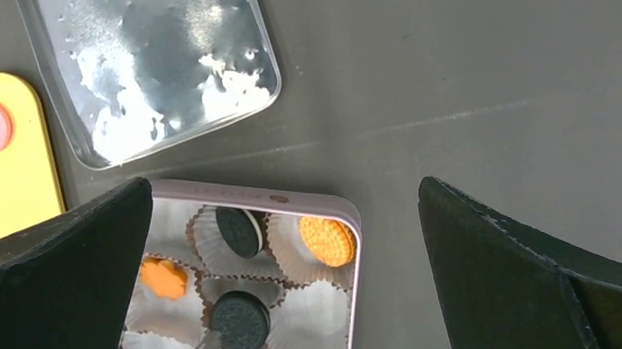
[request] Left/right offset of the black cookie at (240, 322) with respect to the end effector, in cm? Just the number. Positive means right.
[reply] -3.6
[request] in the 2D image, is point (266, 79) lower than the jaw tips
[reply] no
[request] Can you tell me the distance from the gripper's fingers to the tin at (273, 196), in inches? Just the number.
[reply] 7.6
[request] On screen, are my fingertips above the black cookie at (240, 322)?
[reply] yes
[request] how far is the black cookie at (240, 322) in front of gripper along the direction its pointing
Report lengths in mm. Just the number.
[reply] 19
